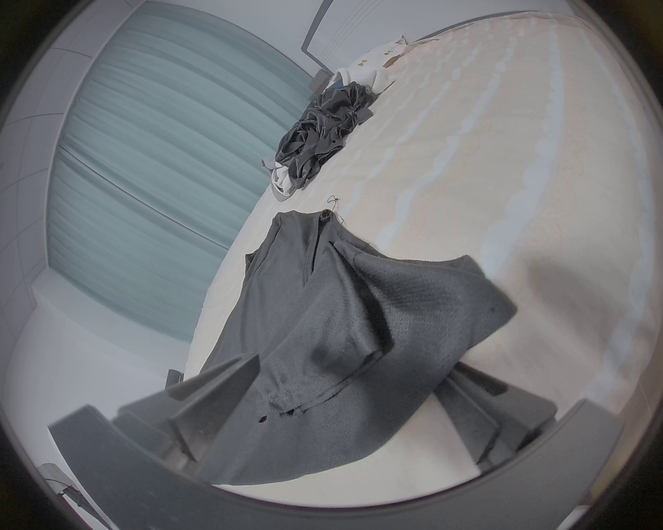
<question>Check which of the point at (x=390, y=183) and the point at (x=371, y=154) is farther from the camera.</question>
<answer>the point at (x=371, y=154)</answer>
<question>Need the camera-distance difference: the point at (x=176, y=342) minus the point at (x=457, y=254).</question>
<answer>172.9cm</answer>
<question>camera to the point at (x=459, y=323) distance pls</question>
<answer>6.7cm</answer>
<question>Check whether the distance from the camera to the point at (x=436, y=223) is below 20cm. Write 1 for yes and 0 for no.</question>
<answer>1</answer>
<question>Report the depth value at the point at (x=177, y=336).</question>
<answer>184.8cm</answer>
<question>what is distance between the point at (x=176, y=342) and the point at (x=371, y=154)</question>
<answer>292.6cm</answer>
